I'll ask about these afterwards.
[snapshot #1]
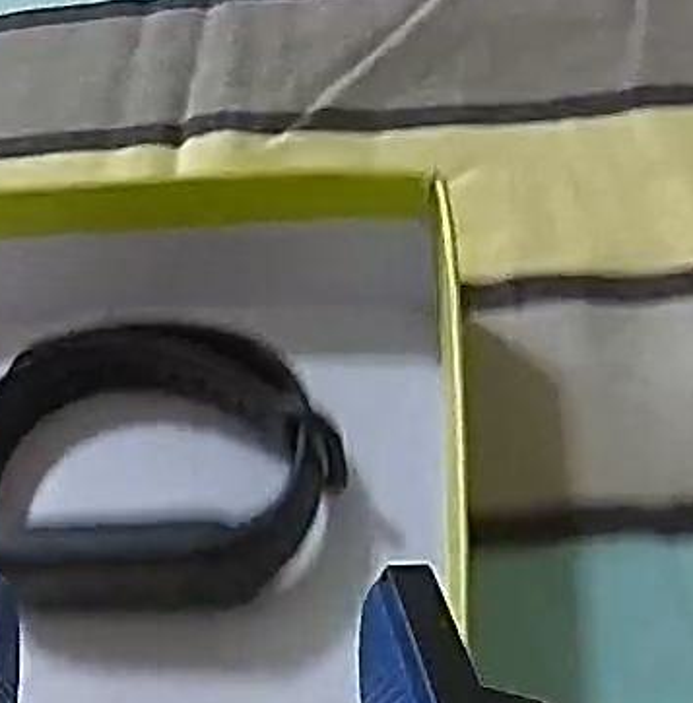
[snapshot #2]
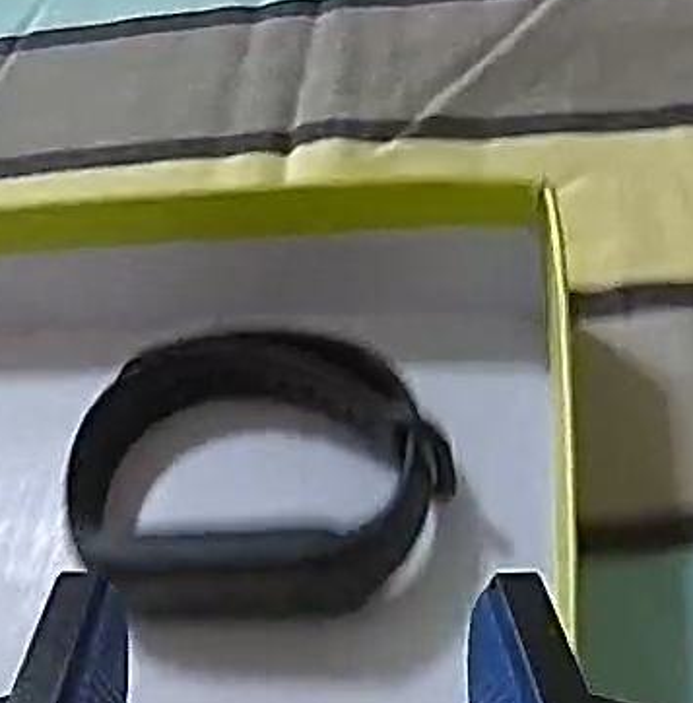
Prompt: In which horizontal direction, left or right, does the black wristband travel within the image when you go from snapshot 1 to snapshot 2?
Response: right

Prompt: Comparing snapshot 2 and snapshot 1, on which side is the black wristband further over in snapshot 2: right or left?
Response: right

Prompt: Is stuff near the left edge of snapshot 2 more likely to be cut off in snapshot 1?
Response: yes

